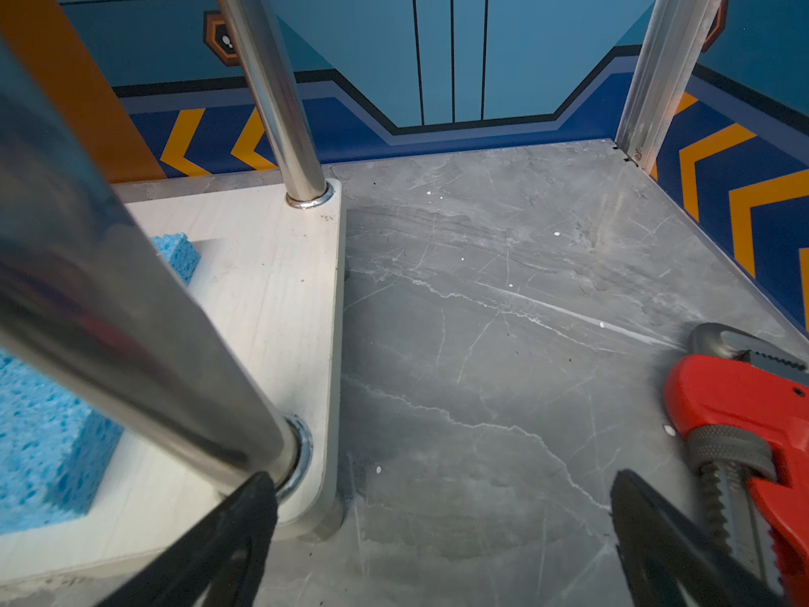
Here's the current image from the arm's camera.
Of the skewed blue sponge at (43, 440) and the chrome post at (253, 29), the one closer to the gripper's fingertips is the skewed blue sponge.
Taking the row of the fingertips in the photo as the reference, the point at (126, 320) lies above it.
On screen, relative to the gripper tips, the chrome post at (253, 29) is higher.
